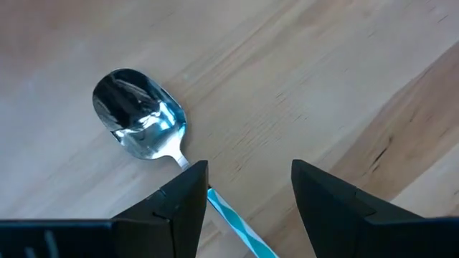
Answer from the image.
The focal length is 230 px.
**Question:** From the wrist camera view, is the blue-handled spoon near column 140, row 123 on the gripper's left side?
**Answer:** yes

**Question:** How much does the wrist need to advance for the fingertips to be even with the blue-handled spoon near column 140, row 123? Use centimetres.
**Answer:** 1.4 cm

